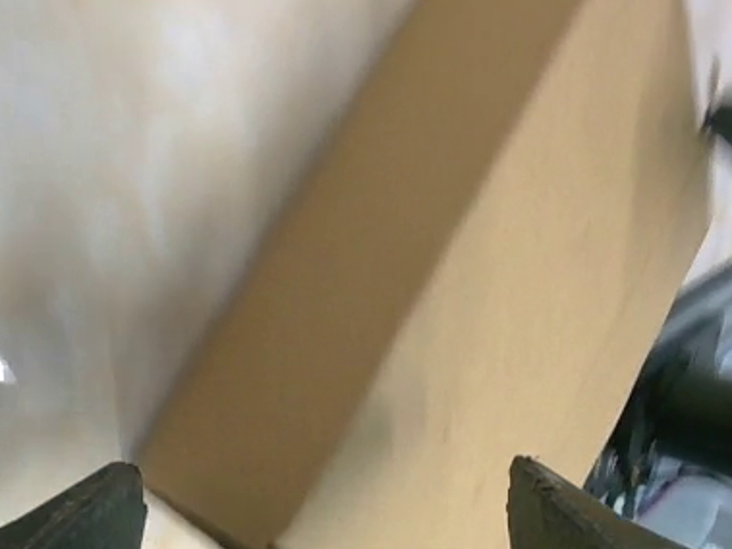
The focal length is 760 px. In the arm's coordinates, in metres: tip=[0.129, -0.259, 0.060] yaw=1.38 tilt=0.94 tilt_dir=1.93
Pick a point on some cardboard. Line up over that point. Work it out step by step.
Cardboard: pixel (450, 308)
Where the gripper would land: (301, 469)
Offset right in the picture ≈ 0.038 m
Offset up in the picture ≈ 0.027 m
Picture right, in the arm's axes = (cos(yaw), sin(yaw)) = (cos(1.38), sin(1.38)) = (0.190, 0.982)
Picture up, in the arm's axes = (-sin(yaw), cos(yaw)) = (-0.982, 0.190)
Move = offset right × picture right + offset up × picture up = 0.038 × (0.190, 0.982) + 0.027 × (-0.982, 0.190) = (-0.019, 0.042) m
New position = tip + move = (0.129, -0.259) + (-0.019, 0.042) = (0.110, -0.217) m
Distance to move = √((-0.019)² + 0.042²) = 0.046 m
Lined up to begin with (within 0.02 m)? 0.046 ≥ 0.02, so no
